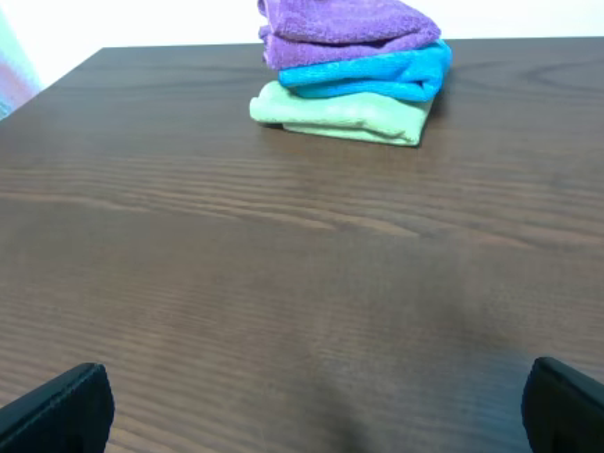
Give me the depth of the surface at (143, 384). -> The picture puts the surface at (143, 384) at a depth of 0.261m.
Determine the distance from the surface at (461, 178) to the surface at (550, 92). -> The surface at (461, 178) and the surface at (550, 92) are 0.163m apart.
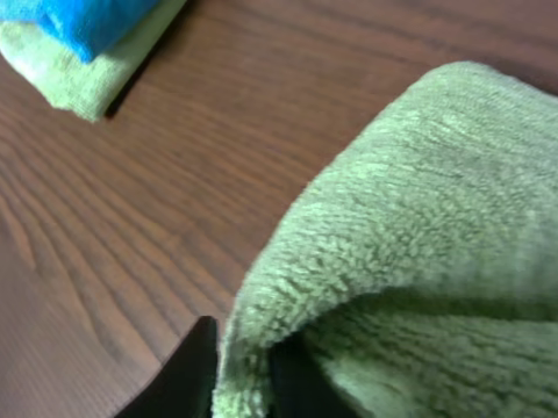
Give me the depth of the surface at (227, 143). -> The picture puts the surface at (227, 143) at a depth of 0.194m.
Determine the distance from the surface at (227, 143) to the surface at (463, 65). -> The surface at (227, 143) and the surface at (463, 65) are 0.108m apart.
